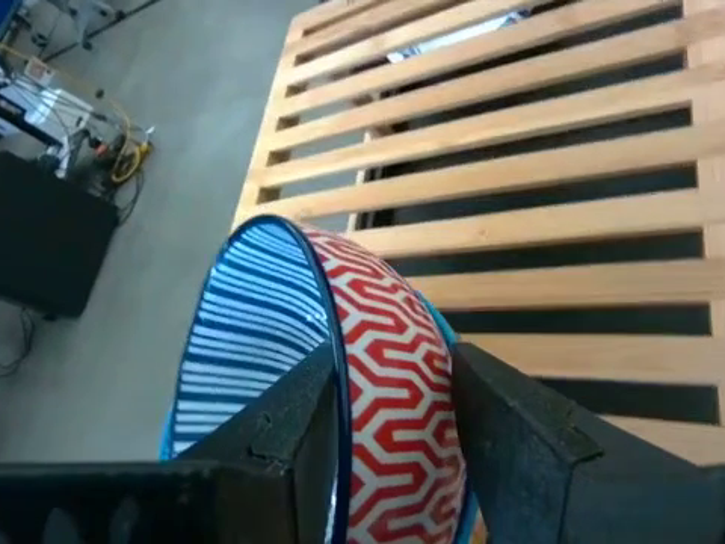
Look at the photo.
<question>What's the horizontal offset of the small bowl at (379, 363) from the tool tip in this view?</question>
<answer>5 millimetres to the left</answer>
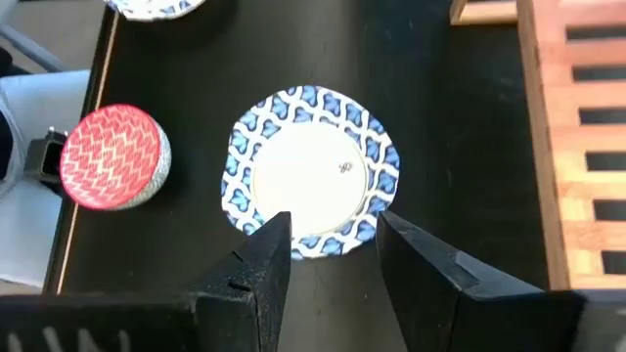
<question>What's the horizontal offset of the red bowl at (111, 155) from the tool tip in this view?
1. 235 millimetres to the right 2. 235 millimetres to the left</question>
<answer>2</answer>
